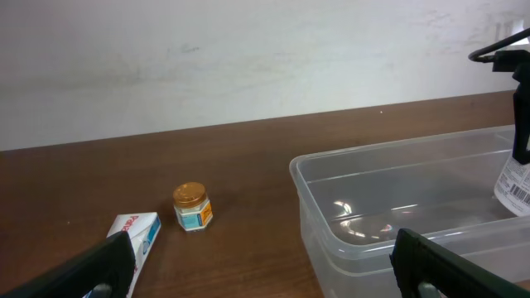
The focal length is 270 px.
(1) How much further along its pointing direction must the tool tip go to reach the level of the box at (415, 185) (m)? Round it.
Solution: 0.21 metres ahead.
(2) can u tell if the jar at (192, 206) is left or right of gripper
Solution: Left, as far as I can tell.
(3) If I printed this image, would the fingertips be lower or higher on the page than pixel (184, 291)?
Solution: The fingertips are higher in the image.
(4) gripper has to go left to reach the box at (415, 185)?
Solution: no
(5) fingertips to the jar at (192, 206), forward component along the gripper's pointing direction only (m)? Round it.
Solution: Around 0.18 metres forward.
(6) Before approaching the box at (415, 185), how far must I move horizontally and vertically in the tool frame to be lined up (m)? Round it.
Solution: Move 0.18 metres right and 0.11 metres down.
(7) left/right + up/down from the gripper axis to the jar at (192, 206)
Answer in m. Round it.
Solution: It's 0.09 metres left and 0.13 metres down.
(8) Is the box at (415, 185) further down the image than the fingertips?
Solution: No.
